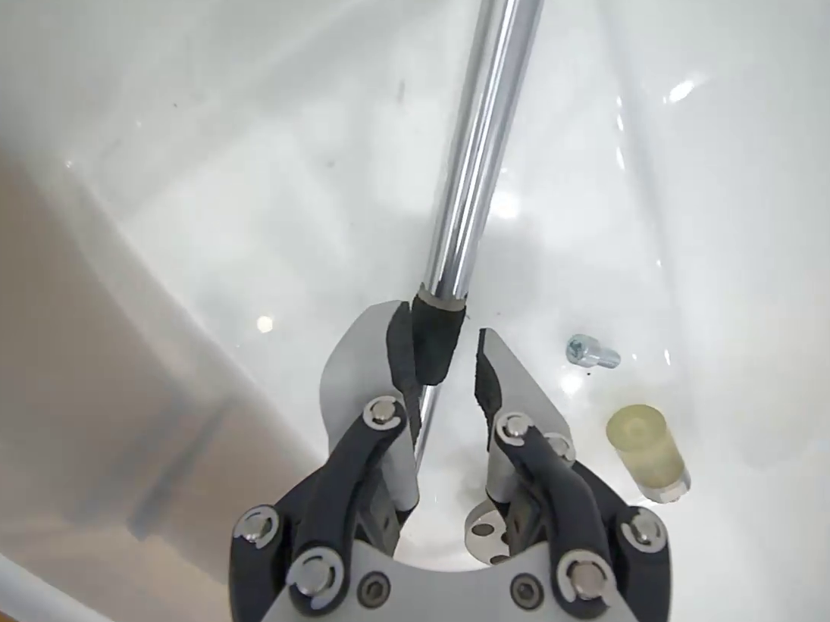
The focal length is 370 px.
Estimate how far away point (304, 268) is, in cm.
13.3
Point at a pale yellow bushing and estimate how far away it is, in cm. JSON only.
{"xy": [639, 434], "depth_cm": 15.7}
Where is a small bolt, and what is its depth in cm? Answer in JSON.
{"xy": [585, 351], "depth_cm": 14.3}
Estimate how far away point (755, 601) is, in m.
0.246
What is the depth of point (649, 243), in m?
0.126
